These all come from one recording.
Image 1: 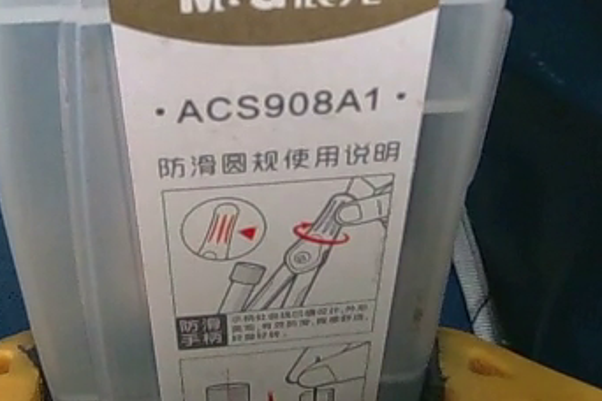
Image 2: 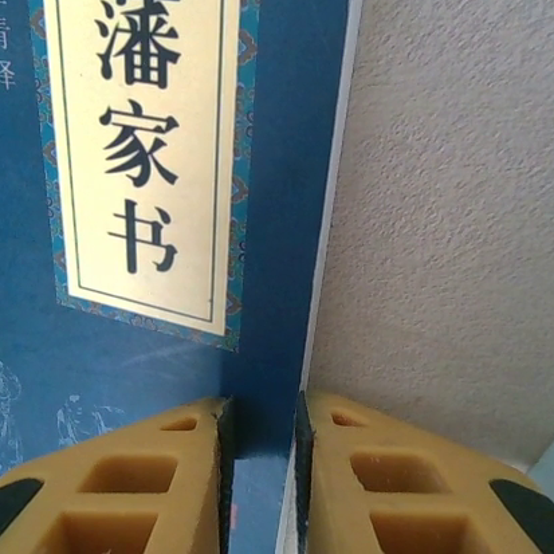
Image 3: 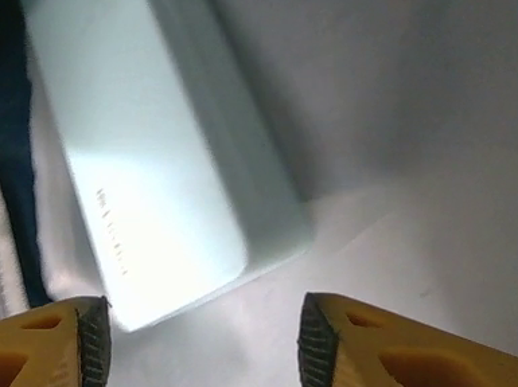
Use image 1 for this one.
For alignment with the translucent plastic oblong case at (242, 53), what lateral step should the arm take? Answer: left 0.1 cm
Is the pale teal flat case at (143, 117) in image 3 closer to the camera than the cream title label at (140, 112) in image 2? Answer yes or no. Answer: no
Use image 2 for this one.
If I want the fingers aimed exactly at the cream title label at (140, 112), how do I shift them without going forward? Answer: left 1.9 cm / up 5.6 cm
